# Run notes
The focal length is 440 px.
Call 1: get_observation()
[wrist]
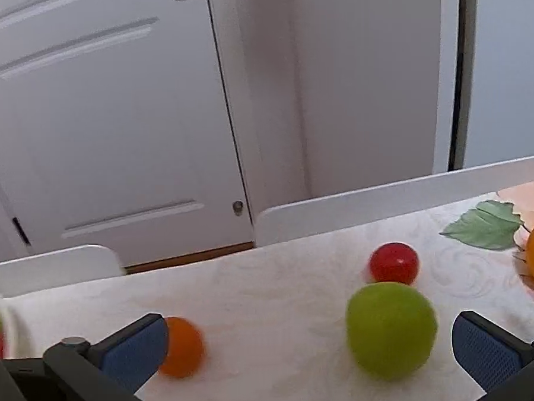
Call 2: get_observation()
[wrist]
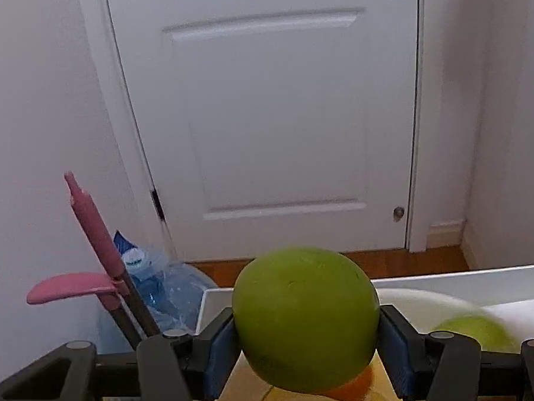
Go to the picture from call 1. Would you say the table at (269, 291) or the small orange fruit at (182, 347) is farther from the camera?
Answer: table
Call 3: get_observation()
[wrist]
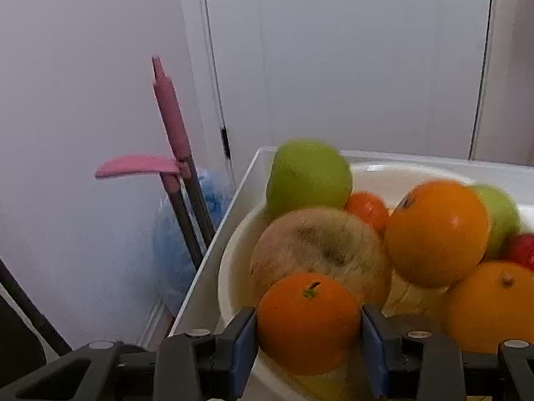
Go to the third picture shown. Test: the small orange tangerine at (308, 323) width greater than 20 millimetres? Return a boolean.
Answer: True
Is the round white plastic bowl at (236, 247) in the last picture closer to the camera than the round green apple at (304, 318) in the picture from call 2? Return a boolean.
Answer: False
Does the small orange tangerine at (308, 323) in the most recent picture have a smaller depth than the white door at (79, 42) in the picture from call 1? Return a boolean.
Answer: True
